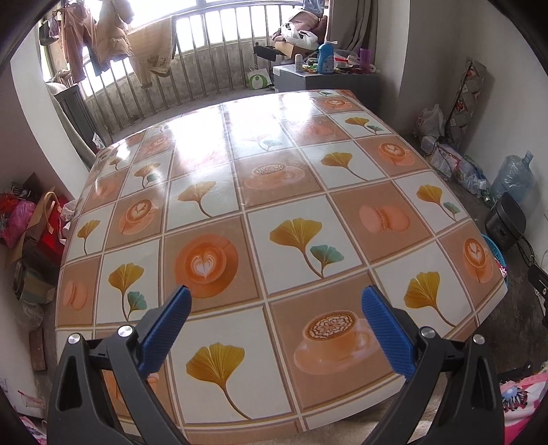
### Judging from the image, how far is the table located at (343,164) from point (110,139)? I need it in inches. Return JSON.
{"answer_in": 88.3}

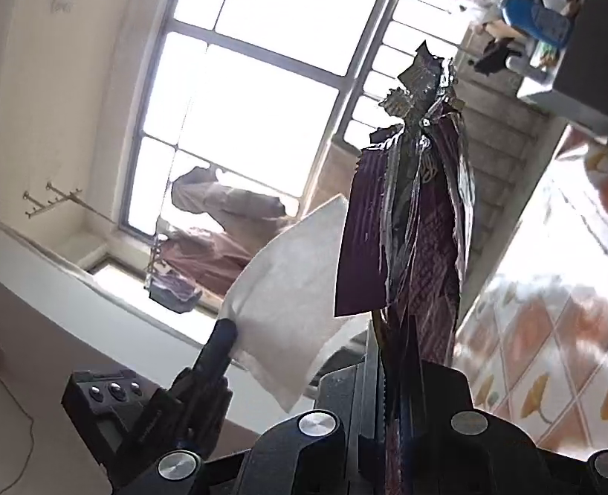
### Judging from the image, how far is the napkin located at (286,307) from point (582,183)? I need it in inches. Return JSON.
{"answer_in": 14.1}

